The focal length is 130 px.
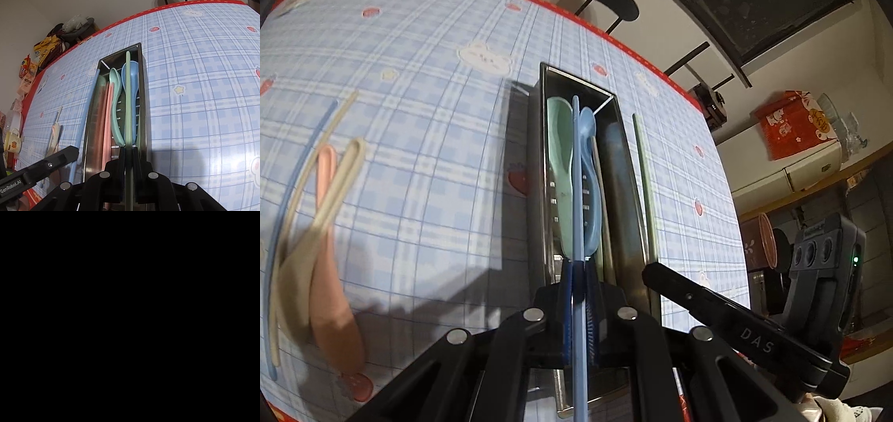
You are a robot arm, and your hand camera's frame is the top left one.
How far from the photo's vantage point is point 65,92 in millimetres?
355

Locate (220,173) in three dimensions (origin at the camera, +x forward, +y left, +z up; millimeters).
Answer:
(107, -109, -78)

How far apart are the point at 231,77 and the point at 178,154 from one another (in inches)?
5.75

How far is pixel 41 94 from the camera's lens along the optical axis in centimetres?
47.9

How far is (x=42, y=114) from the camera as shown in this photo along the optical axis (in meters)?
0.388

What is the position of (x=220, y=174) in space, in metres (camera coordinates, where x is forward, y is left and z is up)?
(0.106, -0.109, -0.079)

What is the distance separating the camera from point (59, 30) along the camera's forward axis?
88.0 cm

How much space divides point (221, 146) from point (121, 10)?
4.121 ft

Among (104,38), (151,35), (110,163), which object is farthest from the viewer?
(104,38)

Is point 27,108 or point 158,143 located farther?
point 27,108

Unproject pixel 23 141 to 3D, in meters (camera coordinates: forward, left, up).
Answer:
(0.407, 0.482, -0.147)

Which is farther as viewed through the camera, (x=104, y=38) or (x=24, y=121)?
(x=24, y=121)

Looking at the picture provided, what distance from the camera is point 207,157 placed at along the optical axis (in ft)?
0.409

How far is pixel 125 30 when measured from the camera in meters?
0.359

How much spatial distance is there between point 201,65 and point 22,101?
1032 mm

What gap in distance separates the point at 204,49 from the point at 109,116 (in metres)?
0.216

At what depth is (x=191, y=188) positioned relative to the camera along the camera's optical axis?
2.35 inches

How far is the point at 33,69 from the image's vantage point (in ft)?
2.395

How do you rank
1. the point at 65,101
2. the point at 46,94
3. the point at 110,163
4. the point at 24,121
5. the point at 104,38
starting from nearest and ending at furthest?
the point at 110,163, the point at 65,101, the point at 104,38, the point at 46,94, the point at 24,121

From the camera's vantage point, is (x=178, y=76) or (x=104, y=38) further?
(x=104, y=38)

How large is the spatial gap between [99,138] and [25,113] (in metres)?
0.629

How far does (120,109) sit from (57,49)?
0.883 metres

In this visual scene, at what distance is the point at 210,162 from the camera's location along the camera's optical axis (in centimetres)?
12.0
